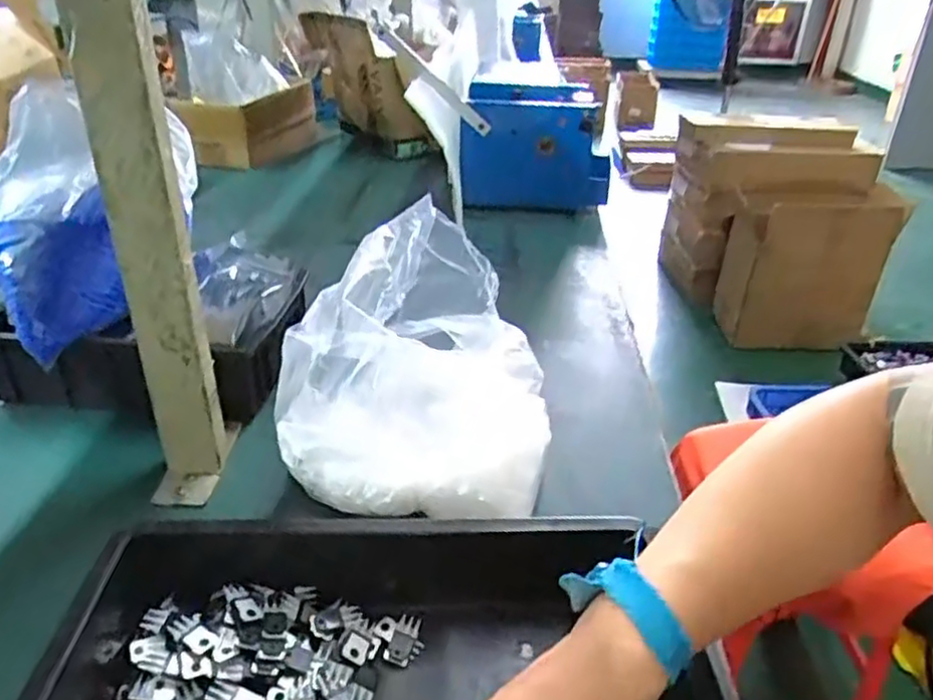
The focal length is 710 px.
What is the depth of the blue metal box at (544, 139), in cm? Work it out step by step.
Edge pixels: (458, 158), (609, 158)
Physical size ~ 26.0 cm
Size in pixels = 609 - 458 = 151 px
Distance from the camera = focal length * physical size / size in pixels = 710 * 26.0 / 151 = 122.3 cm
